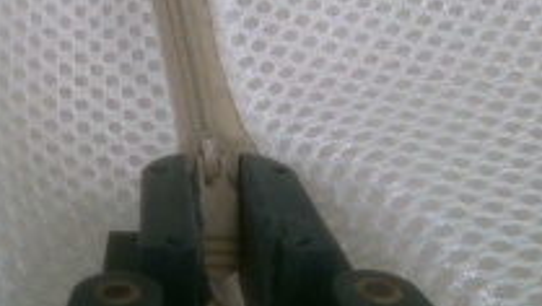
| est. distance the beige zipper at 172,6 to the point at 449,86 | 66mm |
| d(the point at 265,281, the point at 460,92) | 78mm |
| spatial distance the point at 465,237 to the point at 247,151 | 47mm |
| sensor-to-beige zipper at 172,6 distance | 103mm |
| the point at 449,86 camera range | 134mm |
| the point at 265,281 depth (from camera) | 75mm |
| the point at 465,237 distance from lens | 116mm |
